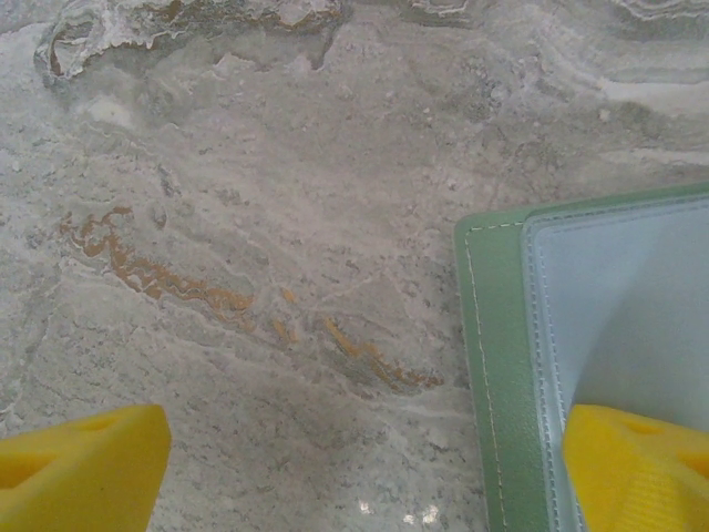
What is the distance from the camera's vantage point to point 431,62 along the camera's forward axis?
110mm

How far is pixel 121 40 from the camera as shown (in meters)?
0.13

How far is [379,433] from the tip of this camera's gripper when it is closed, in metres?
0.02

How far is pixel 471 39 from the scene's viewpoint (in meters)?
0.11

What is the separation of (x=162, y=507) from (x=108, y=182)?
9.8 cm

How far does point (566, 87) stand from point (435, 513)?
0.11 m

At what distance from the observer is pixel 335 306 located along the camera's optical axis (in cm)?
11.4

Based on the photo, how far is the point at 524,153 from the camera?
0.10 meters

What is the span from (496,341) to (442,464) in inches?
1.32

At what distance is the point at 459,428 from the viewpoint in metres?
0.10

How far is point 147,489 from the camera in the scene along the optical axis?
0.09 meters

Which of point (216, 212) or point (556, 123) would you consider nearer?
point (556, 123)

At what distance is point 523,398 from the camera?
98mm

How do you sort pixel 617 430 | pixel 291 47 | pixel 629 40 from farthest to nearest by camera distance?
1. pixel 291 47
2. pixel 629 40
3. pixel 617 430

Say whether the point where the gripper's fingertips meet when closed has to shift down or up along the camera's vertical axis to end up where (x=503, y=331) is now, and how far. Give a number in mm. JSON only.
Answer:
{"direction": "up", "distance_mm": 20}

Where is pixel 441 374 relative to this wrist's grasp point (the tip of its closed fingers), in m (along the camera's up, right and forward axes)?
(0.009, 0.019, 0.014)

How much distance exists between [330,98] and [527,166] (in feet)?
0.18

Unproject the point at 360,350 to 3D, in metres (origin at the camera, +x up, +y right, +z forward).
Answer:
(-0.022, 0.000, 0.112)

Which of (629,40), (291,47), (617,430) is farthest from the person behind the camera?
(291,47)

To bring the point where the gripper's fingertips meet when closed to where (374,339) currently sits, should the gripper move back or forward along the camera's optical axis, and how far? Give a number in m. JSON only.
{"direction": "forward", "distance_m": 0.018}

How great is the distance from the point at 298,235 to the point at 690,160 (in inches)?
3.67

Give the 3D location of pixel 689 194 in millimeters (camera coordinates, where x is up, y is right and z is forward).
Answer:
(15, 68, 89)

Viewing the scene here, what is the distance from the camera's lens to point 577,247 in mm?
94

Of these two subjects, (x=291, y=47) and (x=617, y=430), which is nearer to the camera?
(x=617, y=430)

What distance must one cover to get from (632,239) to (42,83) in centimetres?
17.8

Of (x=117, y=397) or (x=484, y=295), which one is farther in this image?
(x=117, y=397)

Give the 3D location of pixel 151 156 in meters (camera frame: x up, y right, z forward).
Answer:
(0.033, -0.063, 0.130)
